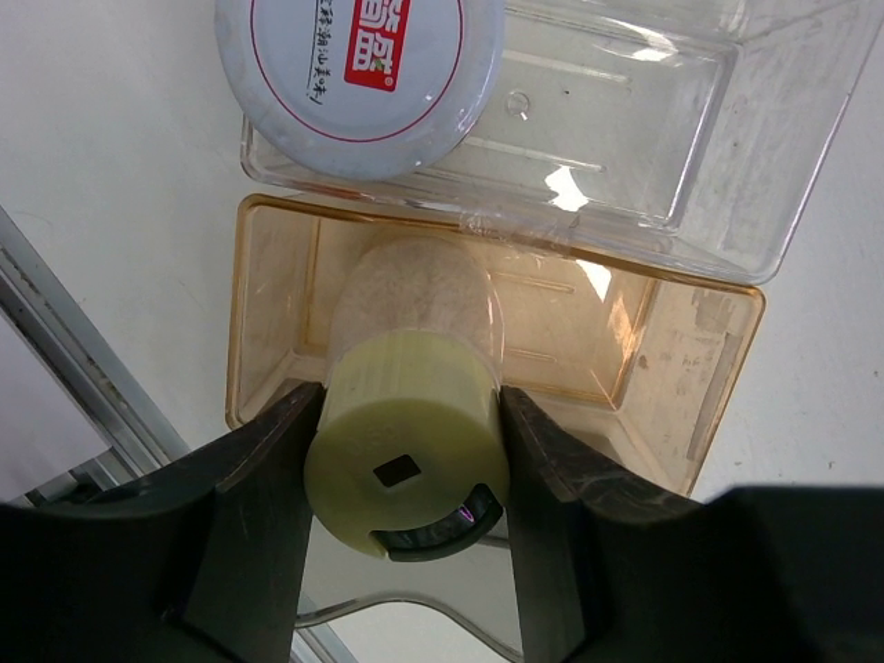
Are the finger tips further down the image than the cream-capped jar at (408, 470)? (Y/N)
N.
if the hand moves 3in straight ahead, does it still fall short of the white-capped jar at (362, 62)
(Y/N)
N.
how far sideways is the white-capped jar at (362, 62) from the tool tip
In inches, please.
Left: 0.4in.
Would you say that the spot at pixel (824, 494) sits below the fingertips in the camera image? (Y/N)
Y.
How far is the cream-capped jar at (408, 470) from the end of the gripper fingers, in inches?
1.5in.
